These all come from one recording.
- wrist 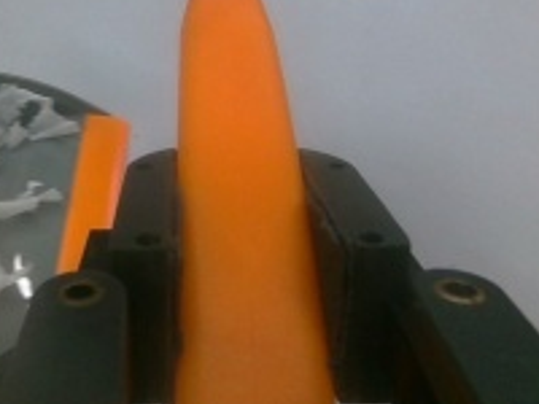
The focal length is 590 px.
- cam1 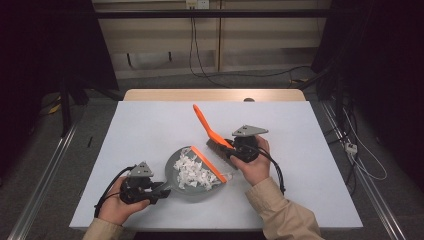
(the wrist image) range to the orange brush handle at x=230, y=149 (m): 0.113
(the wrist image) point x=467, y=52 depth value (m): 0.253
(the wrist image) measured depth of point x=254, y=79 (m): 0.136
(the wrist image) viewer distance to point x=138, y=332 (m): 0.080
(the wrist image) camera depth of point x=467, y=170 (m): 0.215
